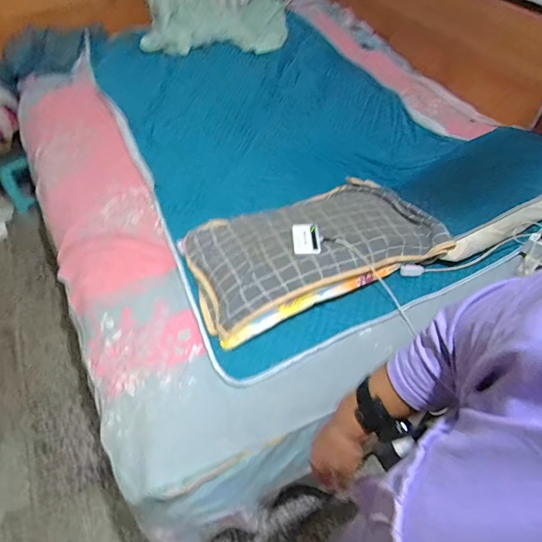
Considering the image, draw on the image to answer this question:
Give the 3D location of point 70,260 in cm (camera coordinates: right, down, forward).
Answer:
(-57.8, -3.1, 118.5)

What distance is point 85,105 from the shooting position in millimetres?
1657

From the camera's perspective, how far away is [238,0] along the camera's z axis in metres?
2.05

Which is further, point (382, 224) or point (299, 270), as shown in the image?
point (382, 224)

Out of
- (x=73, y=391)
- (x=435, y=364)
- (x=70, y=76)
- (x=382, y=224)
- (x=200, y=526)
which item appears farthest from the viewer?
(x=70, y=76)

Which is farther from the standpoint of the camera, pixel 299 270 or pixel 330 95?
pixel 330 95

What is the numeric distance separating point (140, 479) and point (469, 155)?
4.315 ft

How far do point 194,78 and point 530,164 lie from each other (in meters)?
1.39

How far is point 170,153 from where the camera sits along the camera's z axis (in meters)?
1.60

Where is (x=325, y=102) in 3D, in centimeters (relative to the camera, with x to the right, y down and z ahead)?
(20.3, -62.5, 152.6)

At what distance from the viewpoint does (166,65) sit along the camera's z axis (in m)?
1.83

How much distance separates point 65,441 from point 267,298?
0.92 meters

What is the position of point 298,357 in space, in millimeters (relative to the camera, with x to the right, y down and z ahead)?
(61, 196, 925)

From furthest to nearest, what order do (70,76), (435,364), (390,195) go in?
(70,76) → (390,195) → (435,364)

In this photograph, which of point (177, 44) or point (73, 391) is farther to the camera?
point (177, 44)

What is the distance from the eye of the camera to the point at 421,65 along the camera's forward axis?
1725 mm

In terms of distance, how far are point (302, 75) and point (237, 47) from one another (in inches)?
21.82

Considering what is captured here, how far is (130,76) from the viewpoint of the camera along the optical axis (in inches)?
68.62

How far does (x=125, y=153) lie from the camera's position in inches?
56.96

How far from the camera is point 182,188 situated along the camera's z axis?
1506mm

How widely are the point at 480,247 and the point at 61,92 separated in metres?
1.72

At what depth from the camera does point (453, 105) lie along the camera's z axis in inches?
61.88

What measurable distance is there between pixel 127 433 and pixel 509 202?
49.63 inches
